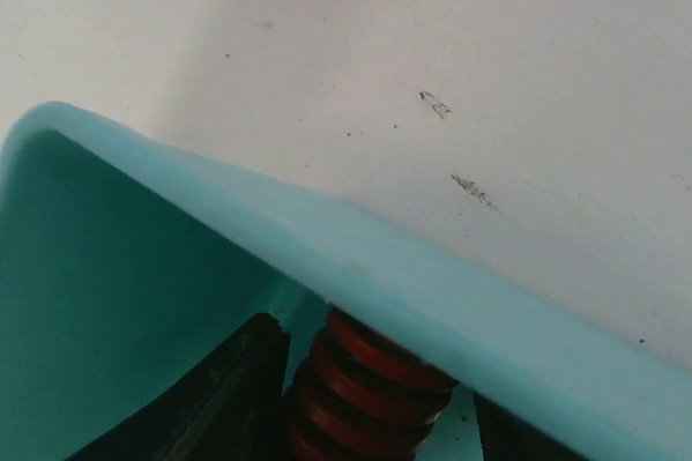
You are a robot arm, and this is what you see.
nearest to the jaws — the teal bin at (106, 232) or the small red spring? Reply in plain English.
Answer: The small red spring.
